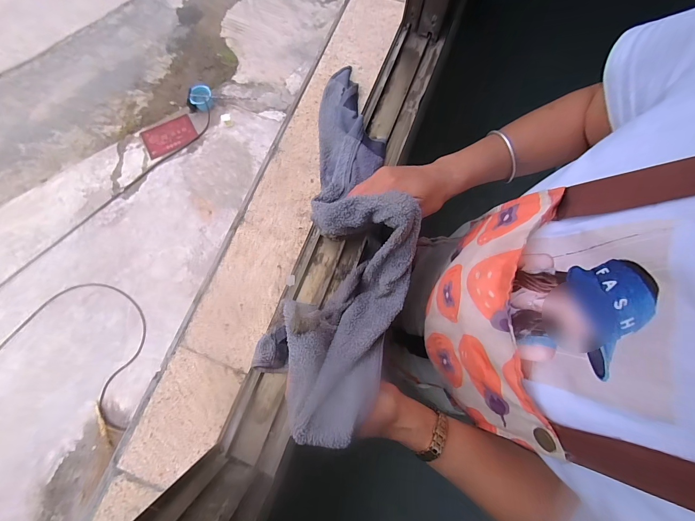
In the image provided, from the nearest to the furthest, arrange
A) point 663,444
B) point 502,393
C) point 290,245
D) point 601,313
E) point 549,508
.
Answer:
point 663,444
point 601,313
point 502,393
point 549,508
point 290,245

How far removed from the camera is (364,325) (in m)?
0.35

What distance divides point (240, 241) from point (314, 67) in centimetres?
29.6

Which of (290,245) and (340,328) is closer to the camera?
(340,328)

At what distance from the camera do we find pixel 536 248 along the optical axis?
9.50 inches

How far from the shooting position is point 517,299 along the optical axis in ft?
0.81

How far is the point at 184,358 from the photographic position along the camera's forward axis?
1.228 ft

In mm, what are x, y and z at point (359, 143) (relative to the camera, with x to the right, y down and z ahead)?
(16, -152, 398)

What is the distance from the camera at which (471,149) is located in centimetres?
36.7

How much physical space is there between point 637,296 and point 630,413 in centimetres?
6.4

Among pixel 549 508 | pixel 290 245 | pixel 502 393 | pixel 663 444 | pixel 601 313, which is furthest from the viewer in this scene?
pixel 290 245

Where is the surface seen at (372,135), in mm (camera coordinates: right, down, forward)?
(35, -178, 439)

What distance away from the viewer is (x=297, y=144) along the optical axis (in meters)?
0.44

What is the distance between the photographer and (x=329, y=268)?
0.40m

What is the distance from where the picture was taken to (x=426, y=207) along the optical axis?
1.093 ft

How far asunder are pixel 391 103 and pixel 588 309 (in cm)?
37.6

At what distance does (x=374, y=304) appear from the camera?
37.4 centimetres

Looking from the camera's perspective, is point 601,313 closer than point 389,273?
Yes

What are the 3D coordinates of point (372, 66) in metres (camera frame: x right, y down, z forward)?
(0.038, -0.299, 0.472)

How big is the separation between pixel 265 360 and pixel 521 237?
0.956 feet

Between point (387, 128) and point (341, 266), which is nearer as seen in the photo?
point (341, 266)

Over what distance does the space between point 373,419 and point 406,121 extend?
1.271 ft

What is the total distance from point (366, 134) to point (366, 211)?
181mm
